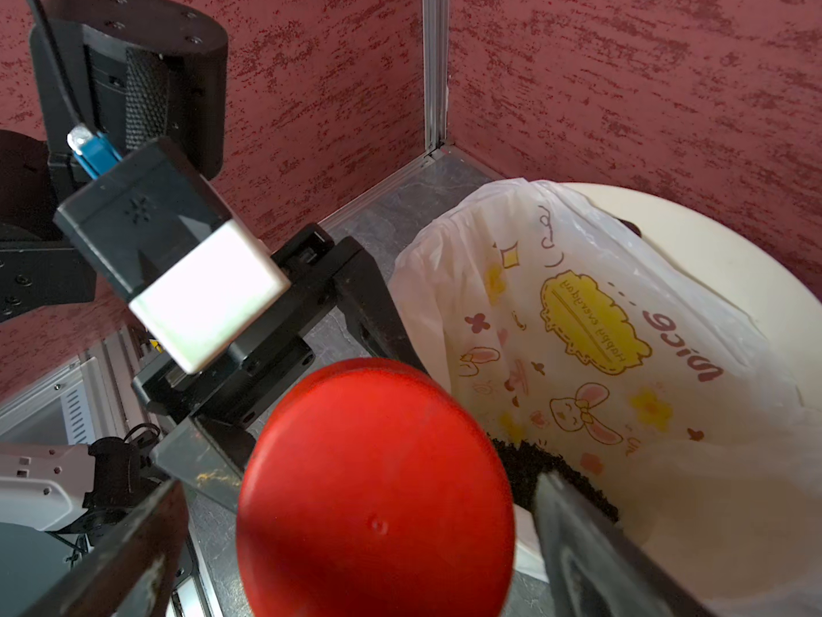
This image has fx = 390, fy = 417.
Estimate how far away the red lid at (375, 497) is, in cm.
8.9
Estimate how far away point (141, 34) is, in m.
0.146
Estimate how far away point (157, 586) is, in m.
0.083
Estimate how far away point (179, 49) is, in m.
0.147
